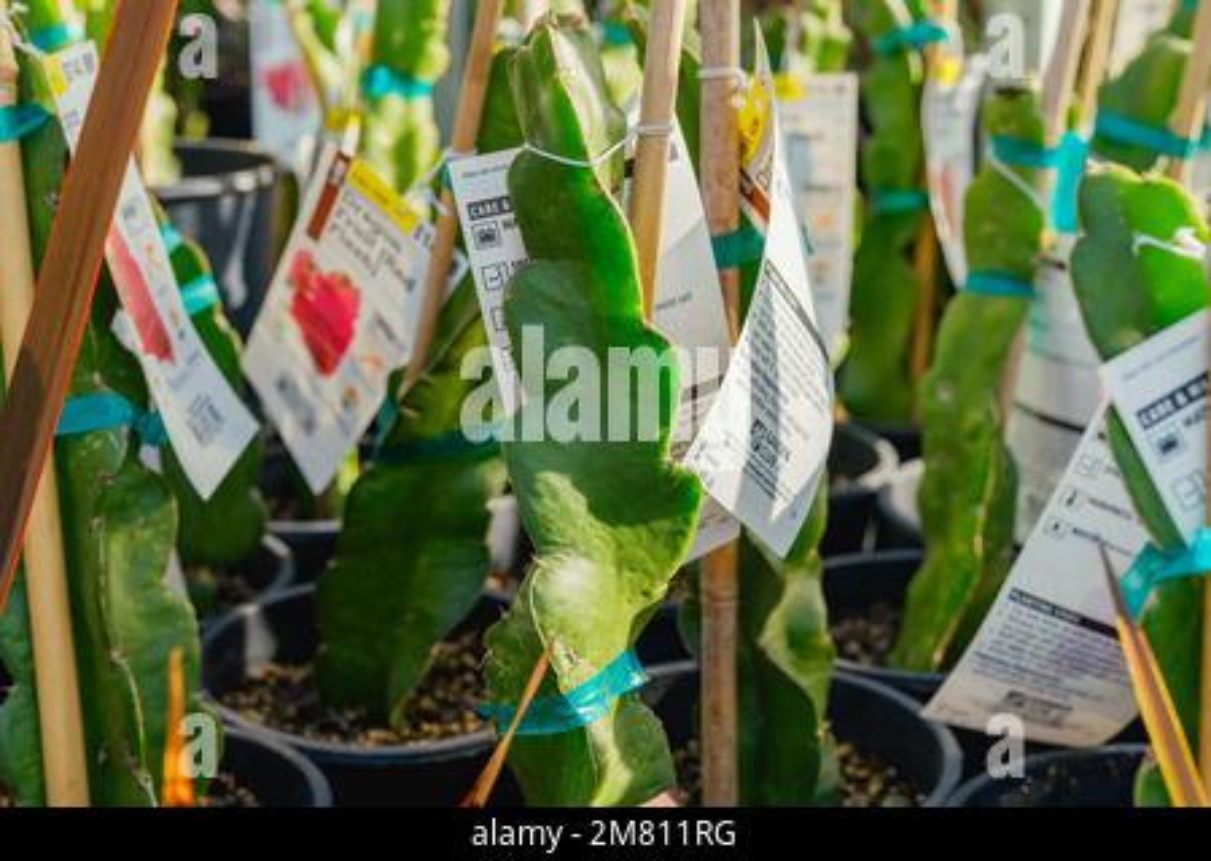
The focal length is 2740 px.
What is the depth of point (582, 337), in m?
1.04
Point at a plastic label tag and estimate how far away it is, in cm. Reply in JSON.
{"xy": [160, 308], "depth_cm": 124.5}
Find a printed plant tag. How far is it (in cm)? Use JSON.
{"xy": [773, 359], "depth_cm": 112.1}
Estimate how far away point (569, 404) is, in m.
1.04
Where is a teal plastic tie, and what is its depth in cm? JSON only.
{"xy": [577, 700], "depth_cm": 105.6}
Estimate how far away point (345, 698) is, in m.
1.45
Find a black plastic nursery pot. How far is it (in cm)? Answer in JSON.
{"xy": [849, 725], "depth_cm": 142.4}
